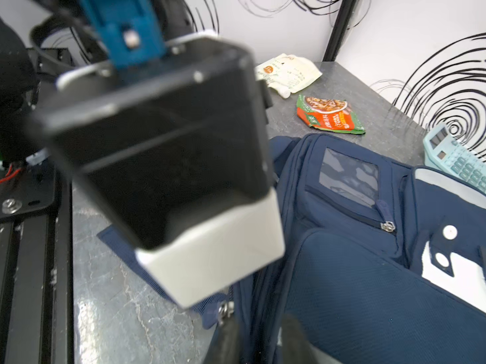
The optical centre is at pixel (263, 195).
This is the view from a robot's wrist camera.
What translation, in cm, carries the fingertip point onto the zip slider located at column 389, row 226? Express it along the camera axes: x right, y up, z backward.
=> (14.7, 2.0, -15.6)
